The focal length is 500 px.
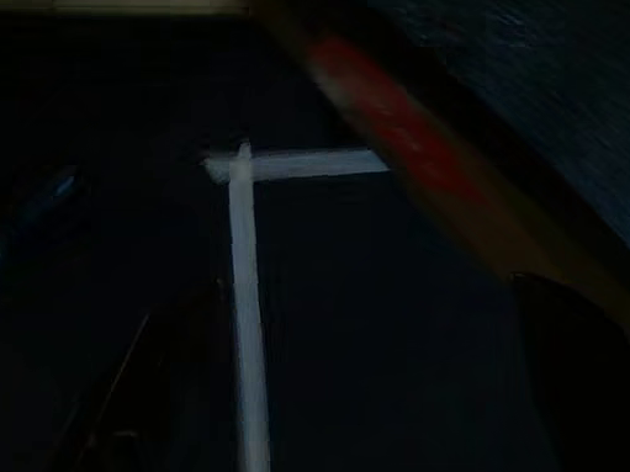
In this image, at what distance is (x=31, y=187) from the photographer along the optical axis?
62.6 centimetres

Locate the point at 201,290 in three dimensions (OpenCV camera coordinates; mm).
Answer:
(-23, 11, 100)

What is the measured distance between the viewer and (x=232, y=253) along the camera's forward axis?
72.3 centimetres

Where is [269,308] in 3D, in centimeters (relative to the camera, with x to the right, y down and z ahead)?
(-6.9, 11.0, 76.2)

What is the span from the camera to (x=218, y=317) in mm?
104

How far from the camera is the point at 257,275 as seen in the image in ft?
2.435

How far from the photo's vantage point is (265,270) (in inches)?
29.26

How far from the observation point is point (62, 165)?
63.1 cm

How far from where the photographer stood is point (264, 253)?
0.735 meters

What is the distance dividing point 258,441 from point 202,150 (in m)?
0.477

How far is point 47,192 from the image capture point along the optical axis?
632 mm

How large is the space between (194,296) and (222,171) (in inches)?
23.96

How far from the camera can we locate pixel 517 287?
0.105 m

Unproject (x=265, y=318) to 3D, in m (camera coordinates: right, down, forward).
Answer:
(-0.075, 0.126, 0.765)
